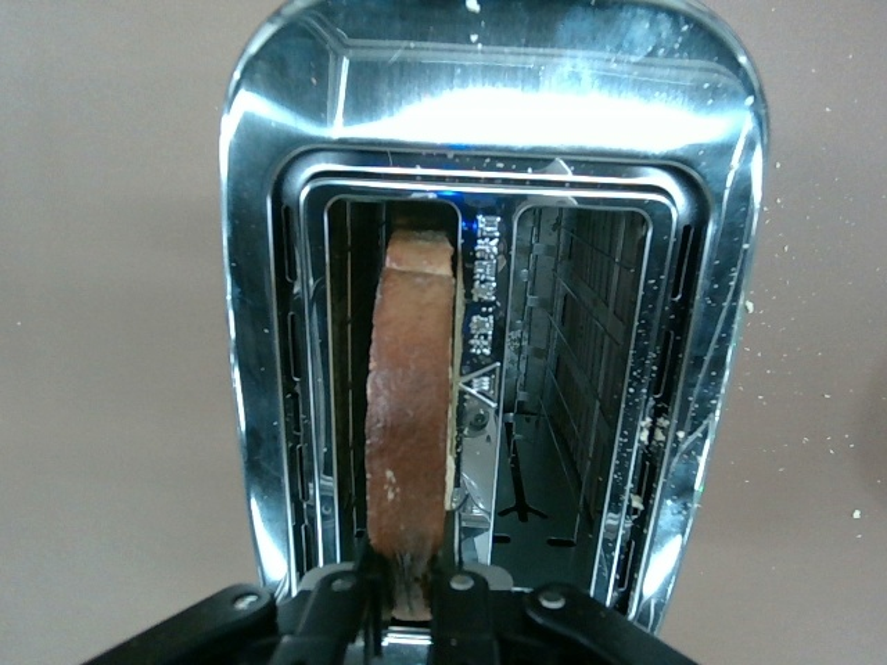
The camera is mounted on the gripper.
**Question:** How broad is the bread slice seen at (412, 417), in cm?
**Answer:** Looks like 1.9 centimetres.

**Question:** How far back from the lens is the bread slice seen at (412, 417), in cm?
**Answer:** It's 11.9 centimetres away.

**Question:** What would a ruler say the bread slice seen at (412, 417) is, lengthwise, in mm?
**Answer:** That's around 88 millimetres.

